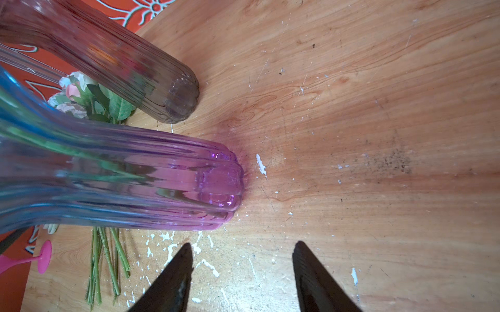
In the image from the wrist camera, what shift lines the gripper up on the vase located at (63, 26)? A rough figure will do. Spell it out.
Seventeen centimetres to the left, then eleven centimetres up.

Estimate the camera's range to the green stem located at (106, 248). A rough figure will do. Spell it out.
Thirty-four centimetres.

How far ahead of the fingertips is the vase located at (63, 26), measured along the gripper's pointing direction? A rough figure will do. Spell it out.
Fourteen centimetres.

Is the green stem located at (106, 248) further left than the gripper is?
Yes.

